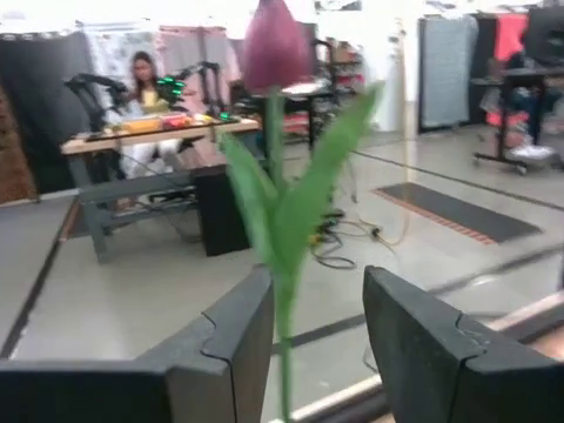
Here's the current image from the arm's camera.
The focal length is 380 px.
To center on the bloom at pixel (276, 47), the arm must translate left.
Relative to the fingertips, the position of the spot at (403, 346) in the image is lower.
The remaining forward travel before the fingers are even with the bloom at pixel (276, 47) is 8.1 cm.
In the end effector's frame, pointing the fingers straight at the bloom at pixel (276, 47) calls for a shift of 1.4 cm to the left and 6.7 cm up.
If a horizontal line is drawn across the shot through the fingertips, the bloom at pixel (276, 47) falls above it.
